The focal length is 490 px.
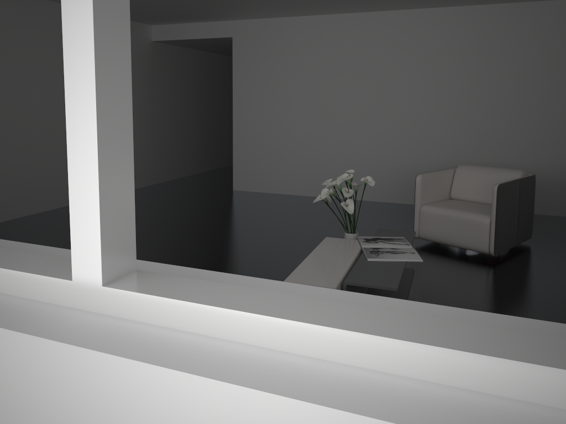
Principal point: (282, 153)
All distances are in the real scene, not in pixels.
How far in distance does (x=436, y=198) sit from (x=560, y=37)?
2.60 metres

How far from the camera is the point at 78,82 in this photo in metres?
0.98

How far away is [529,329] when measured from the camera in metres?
0.95

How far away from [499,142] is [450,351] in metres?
5.69

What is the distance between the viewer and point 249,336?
886mm

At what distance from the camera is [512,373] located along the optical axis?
2.38 ft

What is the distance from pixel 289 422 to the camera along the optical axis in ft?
4.04

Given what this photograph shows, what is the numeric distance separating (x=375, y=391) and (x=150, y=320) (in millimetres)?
463

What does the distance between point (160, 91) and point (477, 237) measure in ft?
18.0

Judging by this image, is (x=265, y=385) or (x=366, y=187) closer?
(x=265, y=385)

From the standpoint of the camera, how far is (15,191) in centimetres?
545

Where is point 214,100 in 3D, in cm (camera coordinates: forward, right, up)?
(947, -134, 104)

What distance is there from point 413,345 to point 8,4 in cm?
581

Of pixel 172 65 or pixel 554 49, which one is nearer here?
pixel 554 49

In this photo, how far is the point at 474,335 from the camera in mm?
800

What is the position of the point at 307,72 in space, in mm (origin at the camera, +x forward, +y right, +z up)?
(6727, 332, 1122)

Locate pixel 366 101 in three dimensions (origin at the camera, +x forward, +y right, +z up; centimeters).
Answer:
(646, 111, 70)

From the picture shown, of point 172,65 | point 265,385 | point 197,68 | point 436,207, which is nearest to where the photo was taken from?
point 265,385

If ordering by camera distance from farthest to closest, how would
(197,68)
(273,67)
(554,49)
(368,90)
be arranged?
(197,68)
(273,67)
(368,90)
(554,49)

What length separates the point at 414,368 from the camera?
2.56ft

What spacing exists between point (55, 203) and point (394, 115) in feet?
14.5

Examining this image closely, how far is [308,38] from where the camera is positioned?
6671 millimetres

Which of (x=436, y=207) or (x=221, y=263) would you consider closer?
(x=221, y=263)
